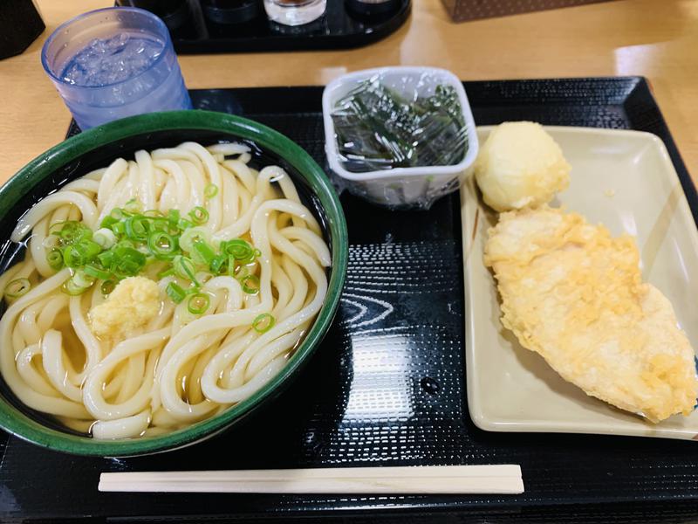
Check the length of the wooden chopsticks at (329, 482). It comes to about 18.7cm.
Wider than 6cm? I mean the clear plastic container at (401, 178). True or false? true
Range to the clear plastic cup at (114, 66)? Somewhere near 39.2cm.
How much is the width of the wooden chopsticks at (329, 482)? Looks like 1.1cm.
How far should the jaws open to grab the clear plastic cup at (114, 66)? 6.7cm wide.
